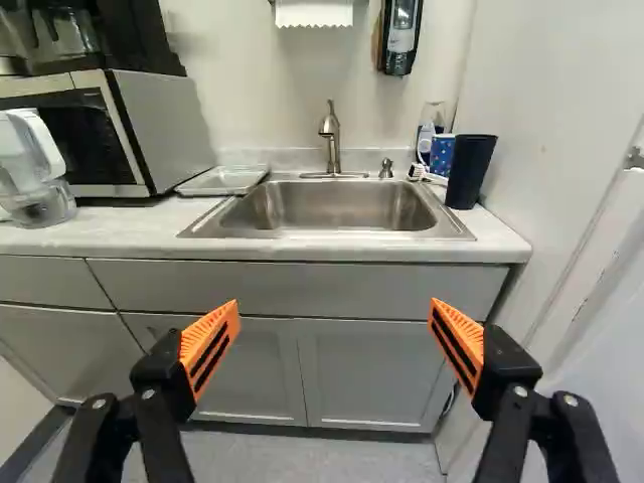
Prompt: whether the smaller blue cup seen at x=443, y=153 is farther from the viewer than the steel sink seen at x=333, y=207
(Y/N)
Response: N

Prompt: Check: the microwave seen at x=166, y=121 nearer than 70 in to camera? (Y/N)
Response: Y

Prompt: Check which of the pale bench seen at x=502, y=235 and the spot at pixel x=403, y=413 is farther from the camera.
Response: the spot at pixel x=403, y=413

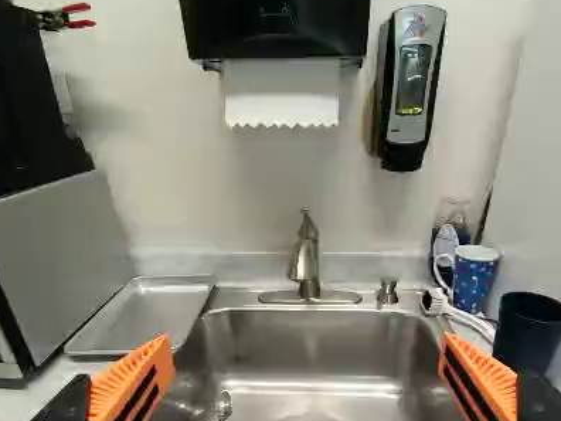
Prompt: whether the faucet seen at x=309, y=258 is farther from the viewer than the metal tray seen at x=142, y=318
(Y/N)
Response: N

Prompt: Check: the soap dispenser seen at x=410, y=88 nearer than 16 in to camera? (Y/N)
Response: N

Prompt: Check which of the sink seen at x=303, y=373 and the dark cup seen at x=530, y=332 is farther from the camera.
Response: the sink

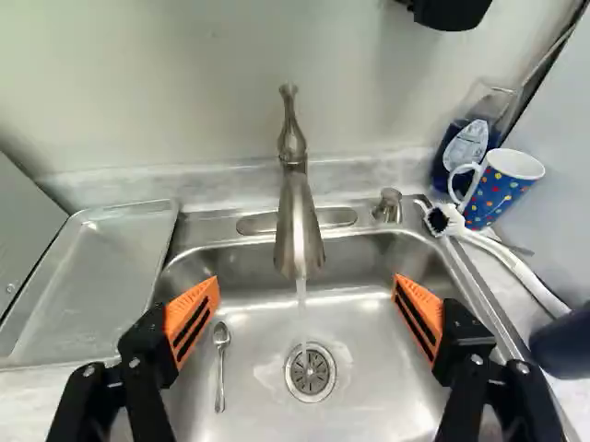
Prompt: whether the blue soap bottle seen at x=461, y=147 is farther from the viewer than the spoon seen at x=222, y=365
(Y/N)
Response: N

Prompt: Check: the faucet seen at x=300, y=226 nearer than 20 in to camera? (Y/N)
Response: Y

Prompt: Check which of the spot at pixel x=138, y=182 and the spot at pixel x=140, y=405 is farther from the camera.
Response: the spot at pixel x=138, y=182

